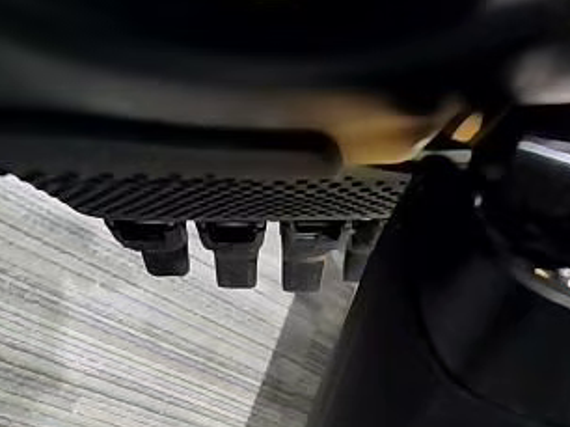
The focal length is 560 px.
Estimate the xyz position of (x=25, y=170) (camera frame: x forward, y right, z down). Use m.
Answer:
(0.073, -0.033, -0.005)

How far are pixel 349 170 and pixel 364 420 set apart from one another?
0.105 ft

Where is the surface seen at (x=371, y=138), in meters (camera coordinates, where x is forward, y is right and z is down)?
(0.064, 0.009, -0.008)

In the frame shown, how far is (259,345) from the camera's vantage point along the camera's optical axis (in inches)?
26.32

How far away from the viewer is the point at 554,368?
6.1 cm

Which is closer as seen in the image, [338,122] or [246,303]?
[338,122]

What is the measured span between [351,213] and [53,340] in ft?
1.725

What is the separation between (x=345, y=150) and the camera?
0.066 m

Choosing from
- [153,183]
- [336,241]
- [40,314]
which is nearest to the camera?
[153,183]

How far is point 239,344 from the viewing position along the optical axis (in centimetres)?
65.4

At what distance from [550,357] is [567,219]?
0.015 metres

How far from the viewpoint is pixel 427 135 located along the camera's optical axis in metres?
0.063

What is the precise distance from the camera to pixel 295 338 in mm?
697

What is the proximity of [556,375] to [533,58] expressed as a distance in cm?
3.3

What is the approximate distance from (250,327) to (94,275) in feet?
0.635

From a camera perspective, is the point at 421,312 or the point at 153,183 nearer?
the point at 421,312

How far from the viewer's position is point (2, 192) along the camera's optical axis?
1.770 feet

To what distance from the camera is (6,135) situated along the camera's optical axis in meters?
0.063

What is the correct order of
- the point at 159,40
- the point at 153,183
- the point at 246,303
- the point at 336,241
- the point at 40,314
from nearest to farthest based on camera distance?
the point at 159,40 → the point at 153,183 → the point at 336,241 → the point at 40,314 → the point at 246,303

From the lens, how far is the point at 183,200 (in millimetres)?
94

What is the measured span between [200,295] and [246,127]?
0.585m

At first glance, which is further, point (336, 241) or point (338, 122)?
point (336, 241)

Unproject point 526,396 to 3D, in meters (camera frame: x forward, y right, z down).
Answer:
(0.062, 0.028, 0.021)
